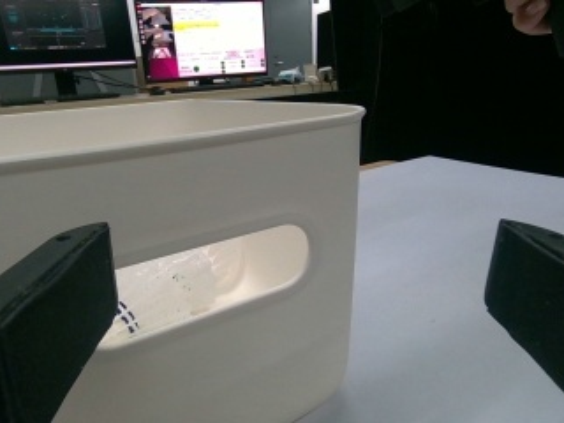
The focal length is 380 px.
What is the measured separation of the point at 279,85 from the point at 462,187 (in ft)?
4.792

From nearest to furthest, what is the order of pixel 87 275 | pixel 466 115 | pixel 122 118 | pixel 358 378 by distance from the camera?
pixel 87 275 → pixel 358 378 → pixel 122 118 → pixel 466 115

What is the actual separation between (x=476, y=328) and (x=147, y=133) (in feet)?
1.004

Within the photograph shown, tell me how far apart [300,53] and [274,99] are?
177.5 centimetres

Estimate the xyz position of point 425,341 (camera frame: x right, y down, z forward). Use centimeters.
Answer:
(9.0, 8.2, 24.6)

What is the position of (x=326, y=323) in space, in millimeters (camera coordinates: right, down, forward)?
(20, 51, 176)

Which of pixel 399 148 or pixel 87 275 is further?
pixel 399 148

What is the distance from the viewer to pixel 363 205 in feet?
1.643

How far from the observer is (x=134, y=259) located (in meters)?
0.115

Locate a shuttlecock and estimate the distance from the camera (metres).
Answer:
[177, 286], 0.303 metres

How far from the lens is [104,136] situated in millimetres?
328

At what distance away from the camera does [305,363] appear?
0.176m

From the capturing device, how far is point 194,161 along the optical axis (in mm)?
116

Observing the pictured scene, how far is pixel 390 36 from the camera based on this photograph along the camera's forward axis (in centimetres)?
146.6

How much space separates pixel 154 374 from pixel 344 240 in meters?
0.092

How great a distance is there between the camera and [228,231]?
130mm

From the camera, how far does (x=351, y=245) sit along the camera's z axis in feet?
0.570

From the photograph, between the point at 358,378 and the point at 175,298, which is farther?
the point at 175,298
